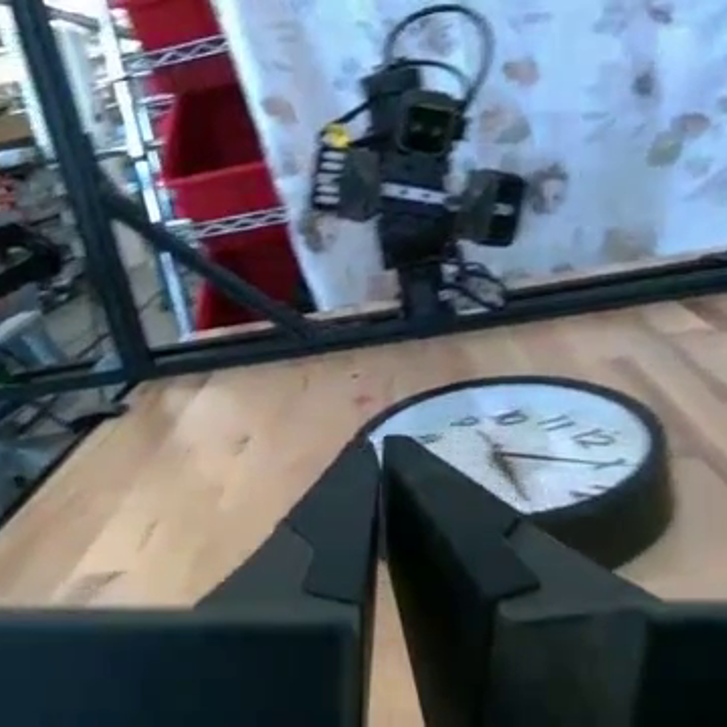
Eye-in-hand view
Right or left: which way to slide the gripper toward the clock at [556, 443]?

right

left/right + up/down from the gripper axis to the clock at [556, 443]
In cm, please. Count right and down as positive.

(14.6, 14.4)

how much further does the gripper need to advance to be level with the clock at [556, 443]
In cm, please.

29.1

